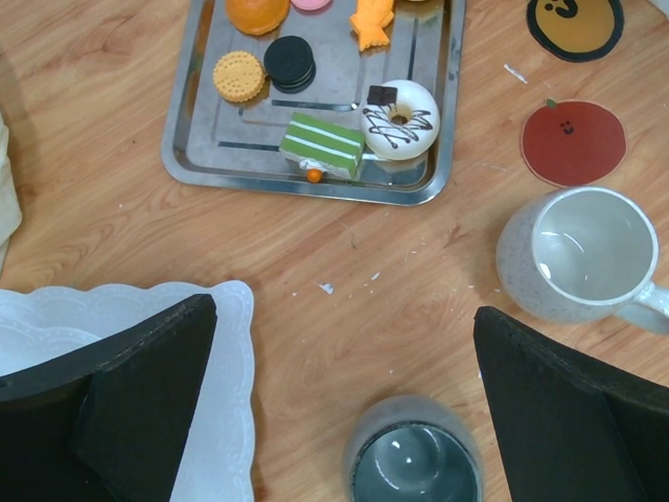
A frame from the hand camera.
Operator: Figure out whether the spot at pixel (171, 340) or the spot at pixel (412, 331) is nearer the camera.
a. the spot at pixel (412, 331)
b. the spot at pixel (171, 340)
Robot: b
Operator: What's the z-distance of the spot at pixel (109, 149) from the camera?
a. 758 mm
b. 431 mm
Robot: b
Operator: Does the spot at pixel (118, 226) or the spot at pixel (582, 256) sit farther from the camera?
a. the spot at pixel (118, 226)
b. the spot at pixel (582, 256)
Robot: a
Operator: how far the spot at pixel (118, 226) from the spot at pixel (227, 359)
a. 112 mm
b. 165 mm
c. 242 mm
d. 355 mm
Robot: b
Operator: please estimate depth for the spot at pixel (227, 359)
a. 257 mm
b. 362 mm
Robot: b
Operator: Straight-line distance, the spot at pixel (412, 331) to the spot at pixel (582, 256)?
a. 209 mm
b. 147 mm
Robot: b
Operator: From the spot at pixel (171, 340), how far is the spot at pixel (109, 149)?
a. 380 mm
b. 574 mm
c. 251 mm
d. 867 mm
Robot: a
